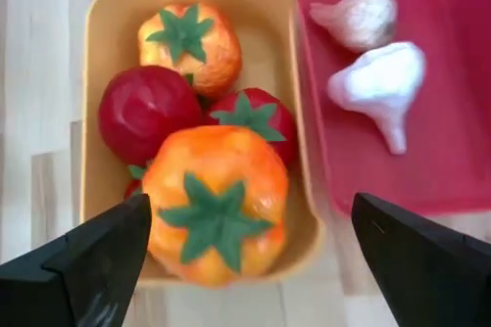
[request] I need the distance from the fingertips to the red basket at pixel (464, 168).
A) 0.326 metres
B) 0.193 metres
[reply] B
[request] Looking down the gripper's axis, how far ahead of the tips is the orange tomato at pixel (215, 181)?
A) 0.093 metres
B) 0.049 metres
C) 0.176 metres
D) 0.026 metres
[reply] D
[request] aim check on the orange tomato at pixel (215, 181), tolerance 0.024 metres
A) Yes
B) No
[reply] A
